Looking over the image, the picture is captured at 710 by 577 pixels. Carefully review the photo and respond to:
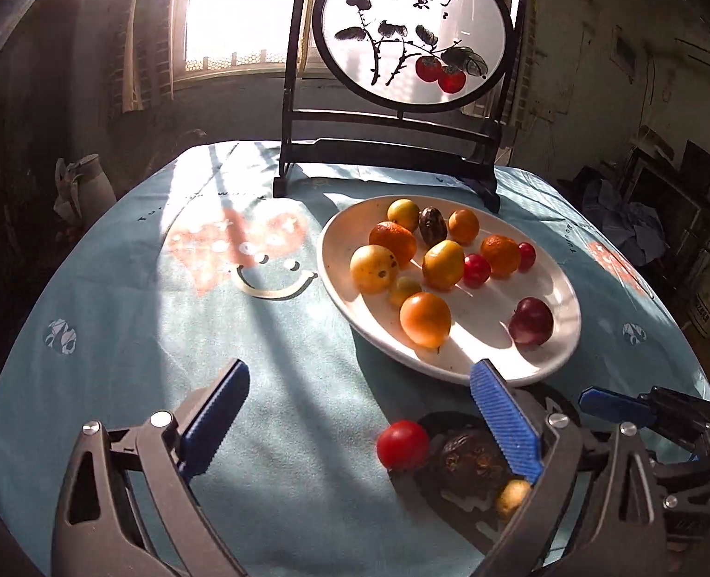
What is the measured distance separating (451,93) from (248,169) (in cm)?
34.8

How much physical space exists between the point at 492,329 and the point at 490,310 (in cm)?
2.4

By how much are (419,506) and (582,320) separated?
262 millimetres

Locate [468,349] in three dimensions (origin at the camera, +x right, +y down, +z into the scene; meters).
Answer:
(0.086, 0.047, 0.201)

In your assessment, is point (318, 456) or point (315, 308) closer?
point (318, 456)

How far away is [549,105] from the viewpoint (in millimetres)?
837

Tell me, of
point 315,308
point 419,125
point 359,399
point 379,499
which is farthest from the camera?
point 419,125

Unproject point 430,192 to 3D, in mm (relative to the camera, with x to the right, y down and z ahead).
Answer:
(119, -151, 421)

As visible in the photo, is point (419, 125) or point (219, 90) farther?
point (219, 90)

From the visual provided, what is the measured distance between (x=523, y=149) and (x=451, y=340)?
47.38 inches

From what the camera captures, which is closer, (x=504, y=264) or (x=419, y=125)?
(x=504, y=264)

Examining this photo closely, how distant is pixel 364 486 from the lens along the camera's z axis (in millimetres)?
130

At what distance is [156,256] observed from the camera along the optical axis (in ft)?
0.746

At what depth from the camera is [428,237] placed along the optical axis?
28.0 centimetres

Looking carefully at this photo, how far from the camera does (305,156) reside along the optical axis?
39.9cm

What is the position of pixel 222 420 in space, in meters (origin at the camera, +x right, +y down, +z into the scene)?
(-0.046, 0.046, 0.083)

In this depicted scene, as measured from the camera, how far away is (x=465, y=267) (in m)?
0.246

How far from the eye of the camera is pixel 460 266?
23.4 cm

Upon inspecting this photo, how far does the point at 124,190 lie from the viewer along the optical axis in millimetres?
872

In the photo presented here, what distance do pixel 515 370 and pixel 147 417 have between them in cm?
25.8

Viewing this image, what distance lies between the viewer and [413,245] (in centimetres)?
25.2

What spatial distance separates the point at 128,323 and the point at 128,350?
0.027m

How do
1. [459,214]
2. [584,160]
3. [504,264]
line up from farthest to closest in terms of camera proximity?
[584,160]
[459,214]
[504,264]
